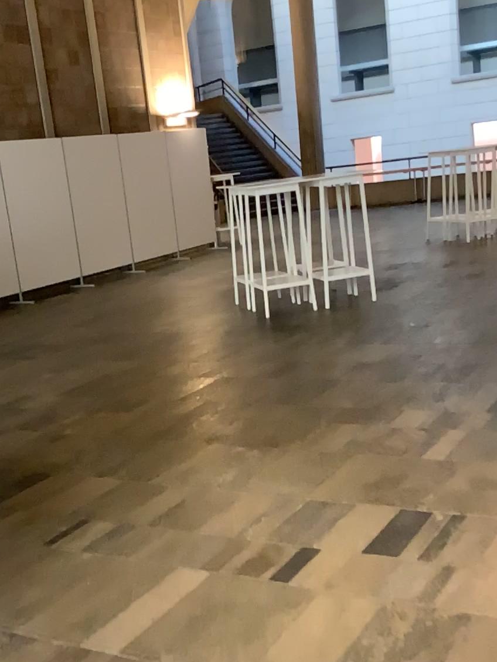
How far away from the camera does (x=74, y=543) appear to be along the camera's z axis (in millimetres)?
3696

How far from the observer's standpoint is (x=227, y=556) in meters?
3.45

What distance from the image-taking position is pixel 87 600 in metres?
3.19

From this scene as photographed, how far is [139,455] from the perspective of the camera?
4.72 meters

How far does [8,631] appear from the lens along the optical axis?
3013 millimetres

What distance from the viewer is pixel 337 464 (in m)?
4.35

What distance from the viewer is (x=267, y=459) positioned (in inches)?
177

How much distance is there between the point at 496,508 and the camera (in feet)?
12.0

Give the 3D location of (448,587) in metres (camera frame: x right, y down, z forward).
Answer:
(0.65, 0.84, 3.04)

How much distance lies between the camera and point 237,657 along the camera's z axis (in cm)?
272
